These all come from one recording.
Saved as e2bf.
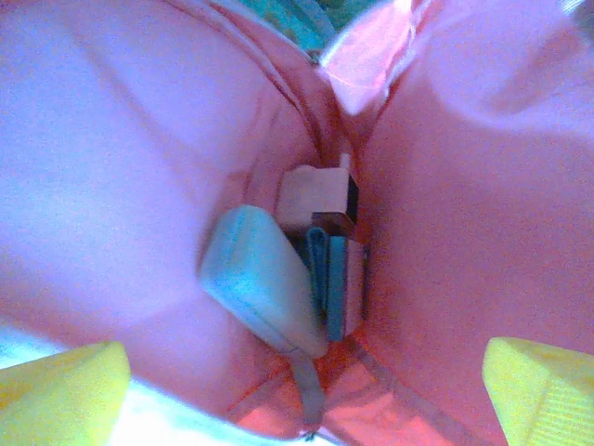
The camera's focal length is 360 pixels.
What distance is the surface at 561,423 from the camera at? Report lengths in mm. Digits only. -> 68
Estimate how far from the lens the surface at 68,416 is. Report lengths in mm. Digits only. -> 71
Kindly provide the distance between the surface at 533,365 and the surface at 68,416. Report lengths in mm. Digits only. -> 96
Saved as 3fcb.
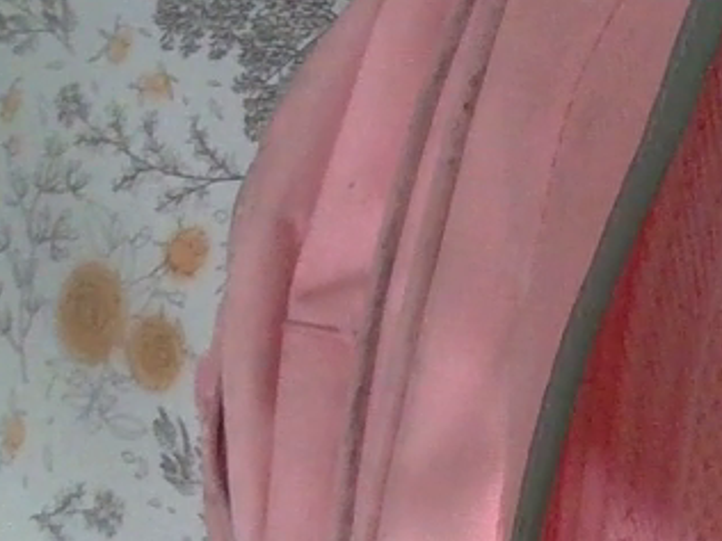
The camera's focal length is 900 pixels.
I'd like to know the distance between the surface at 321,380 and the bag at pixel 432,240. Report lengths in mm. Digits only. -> 52
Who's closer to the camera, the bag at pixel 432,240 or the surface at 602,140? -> surface at 602,140
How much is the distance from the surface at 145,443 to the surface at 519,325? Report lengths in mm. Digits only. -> 239
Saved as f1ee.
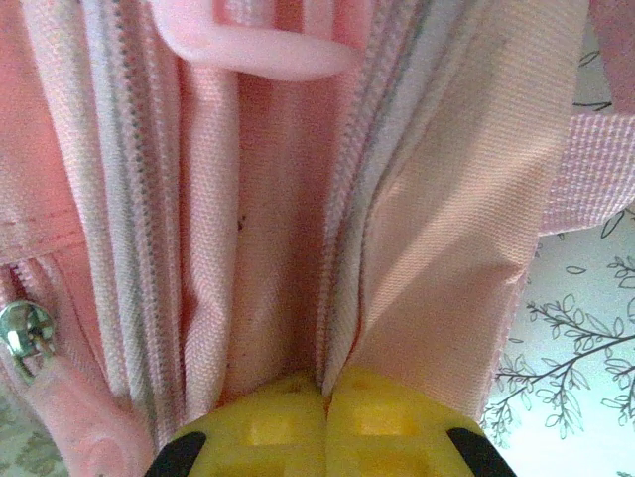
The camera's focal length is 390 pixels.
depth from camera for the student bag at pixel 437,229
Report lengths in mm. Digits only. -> 84
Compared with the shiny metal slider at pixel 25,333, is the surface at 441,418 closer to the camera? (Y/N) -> Y
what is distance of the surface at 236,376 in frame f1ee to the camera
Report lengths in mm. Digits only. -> 82
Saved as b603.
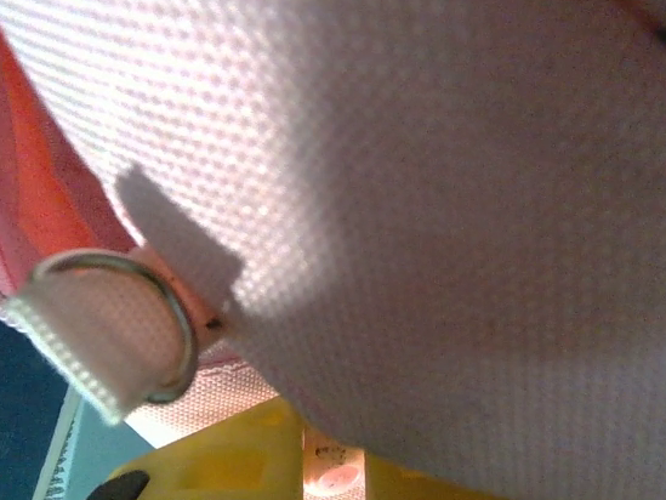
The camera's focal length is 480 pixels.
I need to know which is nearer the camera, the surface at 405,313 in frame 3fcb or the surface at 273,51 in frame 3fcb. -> surface at 405,313 in frame 3fcb
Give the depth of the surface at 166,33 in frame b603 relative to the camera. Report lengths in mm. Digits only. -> 46
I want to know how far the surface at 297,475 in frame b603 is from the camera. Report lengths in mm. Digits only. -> 64
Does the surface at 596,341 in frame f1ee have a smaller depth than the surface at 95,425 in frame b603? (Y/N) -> Y
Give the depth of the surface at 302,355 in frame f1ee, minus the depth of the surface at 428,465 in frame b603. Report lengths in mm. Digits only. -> 27
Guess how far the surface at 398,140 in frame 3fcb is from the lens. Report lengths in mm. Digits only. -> 187
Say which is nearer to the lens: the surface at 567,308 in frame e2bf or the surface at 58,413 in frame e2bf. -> surface at 58,413 in frame e2bf
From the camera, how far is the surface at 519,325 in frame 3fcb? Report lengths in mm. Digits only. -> 123
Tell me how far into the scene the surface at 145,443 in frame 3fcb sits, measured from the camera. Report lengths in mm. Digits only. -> 332
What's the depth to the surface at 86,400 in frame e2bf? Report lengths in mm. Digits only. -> 77
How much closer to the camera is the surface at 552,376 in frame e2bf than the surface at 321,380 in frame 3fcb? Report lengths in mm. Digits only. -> 120
